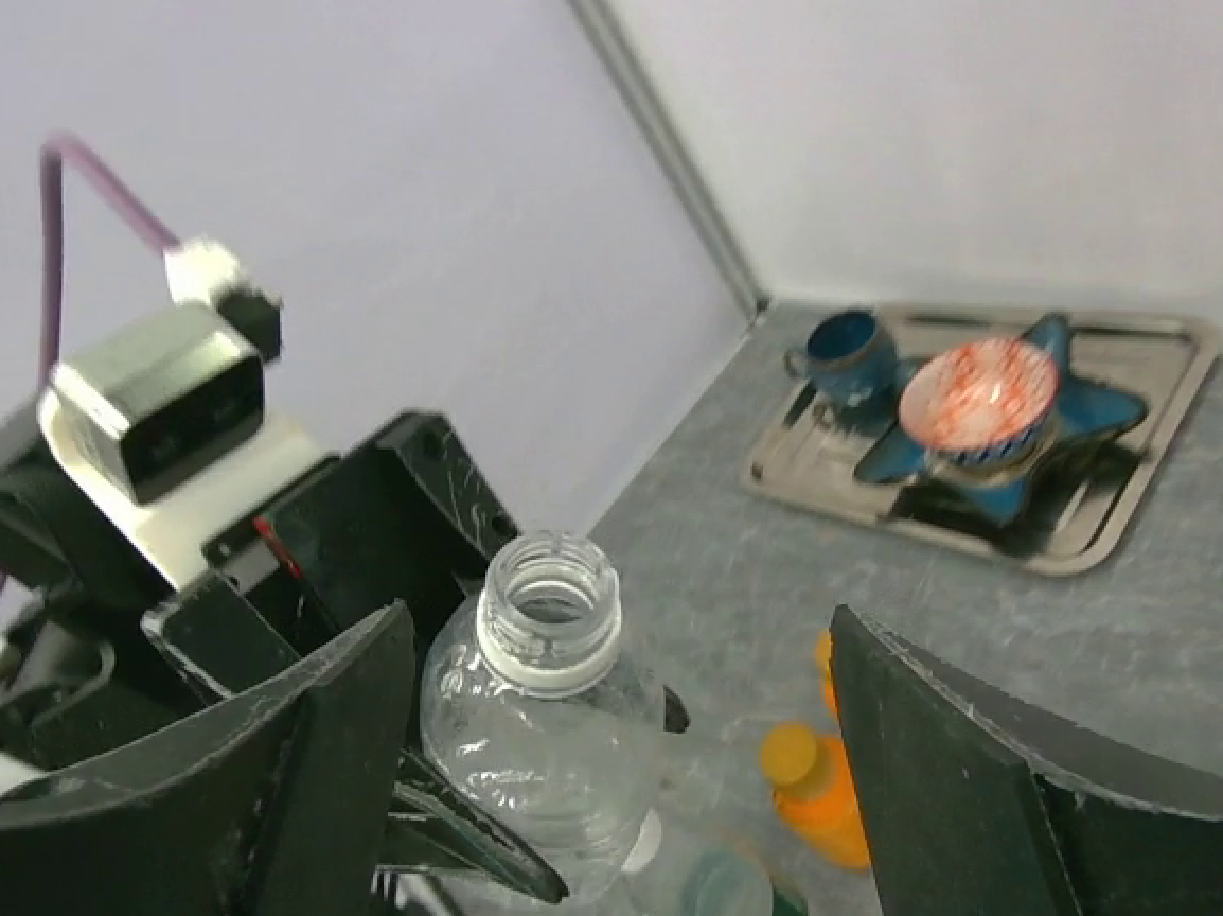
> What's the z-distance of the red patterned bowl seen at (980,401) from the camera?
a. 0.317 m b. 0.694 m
b.
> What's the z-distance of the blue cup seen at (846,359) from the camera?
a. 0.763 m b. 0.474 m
a.
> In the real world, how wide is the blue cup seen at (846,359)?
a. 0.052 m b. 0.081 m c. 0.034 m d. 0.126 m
b.
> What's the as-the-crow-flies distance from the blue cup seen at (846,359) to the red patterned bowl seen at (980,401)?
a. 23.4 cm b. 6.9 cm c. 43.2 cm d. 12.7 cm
d.
